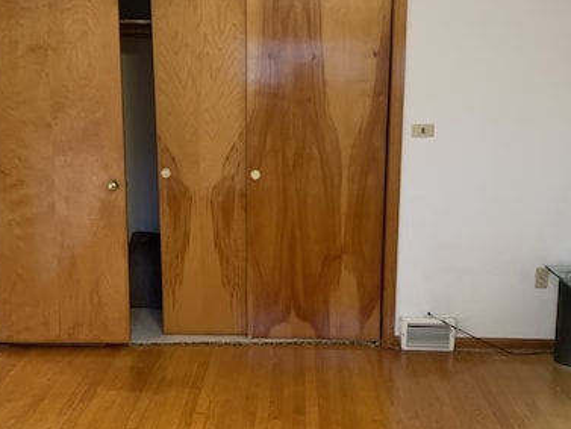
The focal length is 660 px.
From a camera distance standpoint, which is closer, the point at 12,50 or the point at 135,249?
the point at 12,50

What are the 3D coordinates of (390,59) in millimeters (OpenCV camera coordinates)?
(520, -771, 3303)

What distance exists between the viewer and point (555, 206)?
337 centimetres

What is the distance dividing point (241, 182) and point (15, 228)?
119 centimetres

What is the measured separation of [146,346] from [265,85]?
1519 millimetres

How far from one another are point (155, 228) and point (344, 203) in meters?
1.41

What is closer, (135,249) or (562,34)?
(562,34)

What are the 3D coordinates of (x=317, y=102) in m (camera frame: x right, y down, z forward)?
(0.16, -0.57, 3.36)

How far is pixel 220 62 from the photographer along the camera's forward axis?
11.0 ft

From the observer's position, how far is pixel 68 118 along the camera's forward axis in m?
3.23

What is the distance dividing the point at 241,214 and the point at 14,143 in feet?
3.95

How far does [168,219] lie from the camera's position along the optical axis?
3533mm

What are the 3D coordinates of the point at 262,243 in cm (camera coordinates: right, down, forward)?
(-12, 15, 351)

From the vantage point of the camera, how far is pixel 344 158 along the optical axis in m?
3.41

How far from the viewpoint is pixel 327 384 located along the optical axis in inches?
121

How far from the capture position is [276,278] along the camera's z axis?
3.55m

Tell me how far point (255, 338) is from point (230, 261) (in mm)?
447

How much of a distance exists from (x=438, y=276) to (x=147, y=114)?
1994mm

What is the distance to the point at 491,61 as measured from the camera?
3245 millimetres

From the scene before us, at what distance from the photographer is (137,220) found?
423 cm
